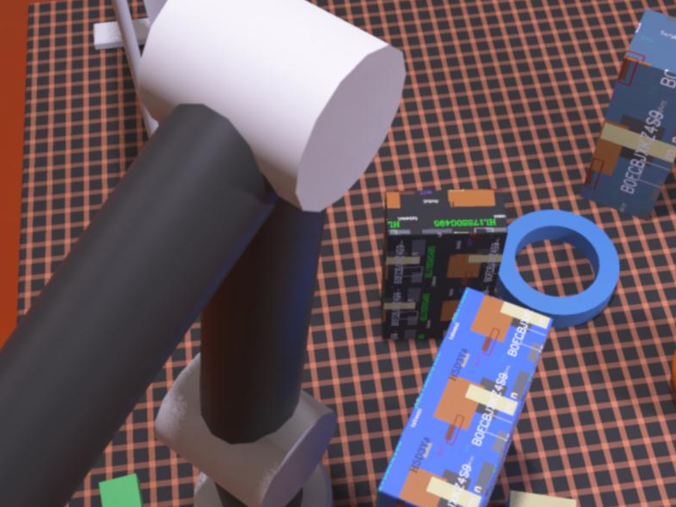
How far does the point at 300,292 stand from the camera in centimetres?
55.2

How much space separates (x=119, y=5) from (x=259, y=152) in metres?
0.297

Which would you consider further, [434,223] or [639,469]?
[639,469]

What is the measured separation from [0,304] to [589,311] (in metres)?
1.143

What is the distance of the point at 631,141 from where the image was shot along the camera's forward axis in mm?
906

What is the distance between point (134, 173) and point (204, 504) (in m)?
0.423

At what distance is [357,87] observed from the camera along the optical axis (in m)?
0.440

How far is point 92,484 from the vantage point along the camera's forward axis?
0.852 metres

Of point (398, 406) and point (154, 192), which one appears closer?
point (154, 192)

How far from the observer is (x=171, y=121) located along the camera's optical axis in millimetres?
453

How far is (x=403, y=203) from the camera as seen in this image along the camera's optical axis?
0.789 metres

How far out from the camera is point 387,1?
3.745ft

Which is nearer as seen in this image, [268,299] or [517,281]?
[268,299]

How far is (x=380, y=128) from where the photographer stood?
487 mm

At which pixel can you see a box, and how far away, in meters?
[640, 122], 0.882 meters

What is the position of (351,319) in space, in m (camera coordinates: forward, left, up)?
(0.931, -0.012, -0.059)

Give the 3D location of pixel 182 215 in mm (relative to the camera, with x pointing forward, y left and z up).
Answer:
(440, 66, 16)

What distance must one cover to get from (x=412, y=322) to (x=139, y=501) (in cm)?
27.1
